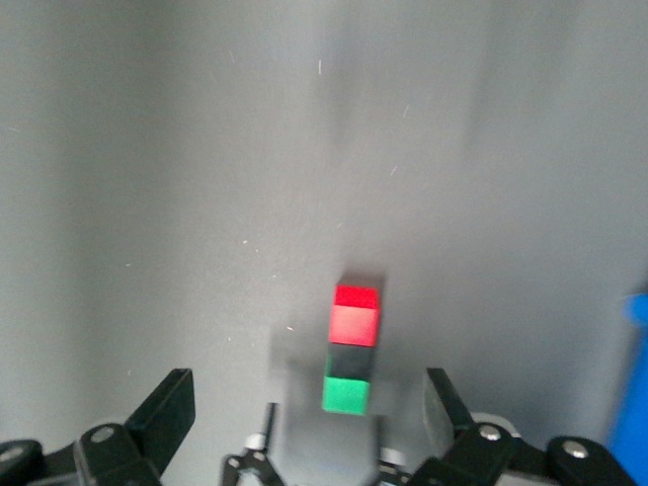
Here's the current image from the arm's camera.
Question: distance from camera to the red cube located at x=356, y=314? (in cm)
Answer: 29.9 centimetres

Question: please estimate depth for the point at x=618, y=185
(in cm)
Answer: 29.7 centimetres

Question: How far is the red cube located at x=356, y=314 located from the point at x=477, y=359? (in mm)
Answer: 131 millimetres

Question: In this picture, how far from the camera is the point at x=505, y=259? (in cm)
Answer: 31.9 centimetres

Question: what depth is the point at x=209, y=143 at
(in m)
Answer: 0.302 metres

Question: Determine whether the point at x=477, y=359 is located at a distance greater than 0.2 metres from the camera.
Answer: Yep

